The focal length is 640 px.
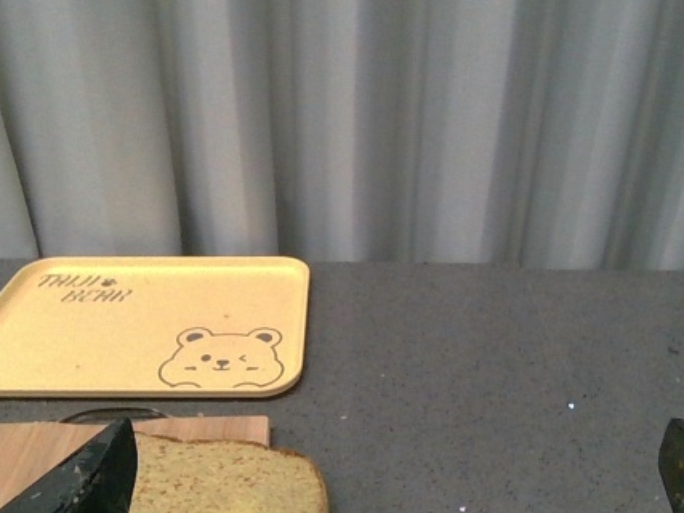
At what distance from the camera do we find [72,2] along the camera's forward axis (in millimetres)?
578

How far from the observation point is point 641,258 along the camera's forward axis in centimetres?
75.4

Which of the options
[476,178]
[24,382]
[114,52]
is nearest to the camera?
[24,382]

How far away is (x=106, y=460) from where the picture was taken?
8.5cm

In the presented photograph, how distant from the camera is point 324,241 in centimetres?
74.2

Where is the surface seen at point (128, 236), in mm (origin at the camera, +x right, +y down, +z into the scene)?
(-234, -22, 700)

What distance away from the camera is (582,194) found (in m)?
0.702

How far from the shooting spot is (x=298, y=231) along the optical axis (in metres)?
0.751

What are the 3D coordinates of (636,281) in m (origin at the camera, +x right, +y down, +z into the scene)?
(0.319, 0.027, 0.692)

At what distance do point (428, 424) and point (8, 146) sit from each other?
51.8 cm

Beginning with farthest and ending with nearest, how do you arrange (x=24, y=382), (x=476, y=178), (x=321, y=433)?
(x=476, y=178) → (x=24, y=382) → (x=321, y=433)

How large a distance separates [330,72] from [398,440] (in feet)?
1.223

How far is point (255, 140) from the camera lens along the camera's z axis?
676 mm

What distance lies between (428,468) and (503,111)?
0.379m

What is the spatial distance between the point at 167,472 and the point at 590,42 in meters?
0.553

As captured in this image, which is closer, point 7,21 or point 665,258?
point 7,21

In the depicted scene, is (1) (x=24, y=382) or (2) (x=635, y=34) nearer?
(1) (x=24, y=382)

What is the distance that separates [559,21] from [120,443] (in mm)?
662

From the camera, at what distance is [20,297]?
25.64 inches

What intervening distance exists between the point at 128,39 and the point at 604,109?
473 millimetres

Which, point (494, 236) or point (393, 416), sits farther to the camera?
point (494, 236)

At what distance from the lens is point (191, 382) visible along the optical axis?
1.722 ft

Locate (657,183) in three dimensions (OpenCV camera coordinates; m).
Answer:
(0.350, -0.080, 0.715)
